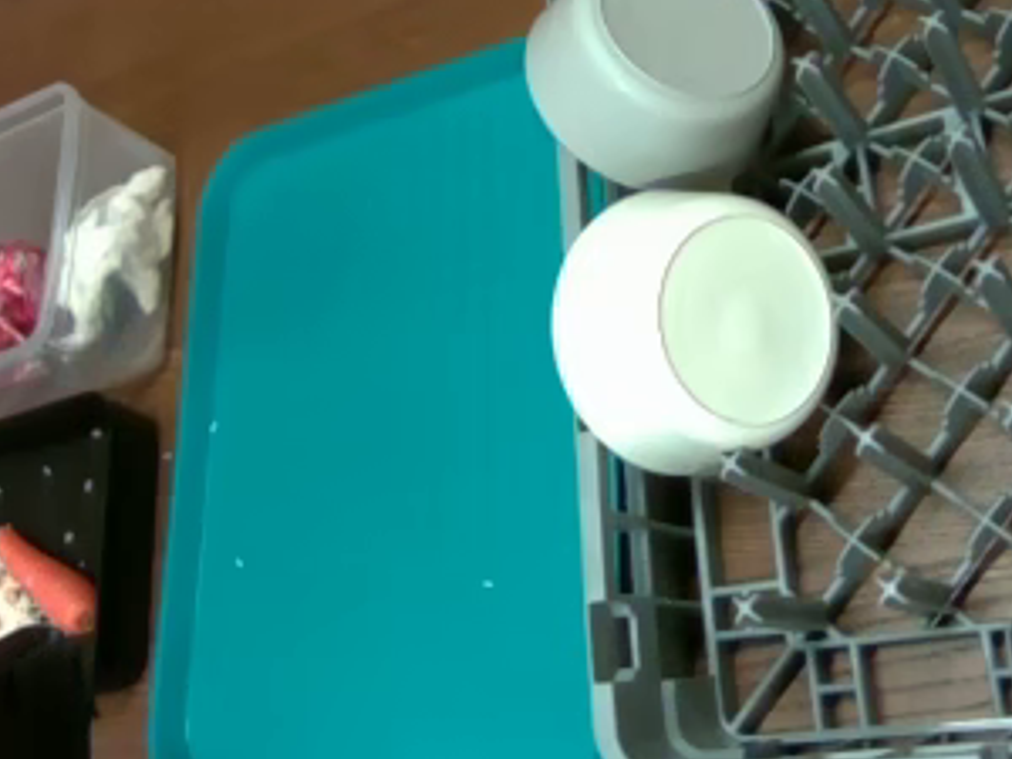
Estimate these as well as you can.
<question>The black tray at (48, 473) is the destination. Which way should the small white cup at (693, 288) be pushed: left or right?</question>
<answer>left</answer>
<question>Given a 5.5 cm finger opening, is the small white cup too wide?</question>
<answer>yes</answer>
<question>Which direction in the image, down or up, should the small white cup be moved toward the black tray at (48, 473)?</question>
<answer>down</answer>
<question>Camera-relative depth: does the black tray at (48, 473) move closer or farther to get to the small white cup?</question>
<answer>closer</answer>
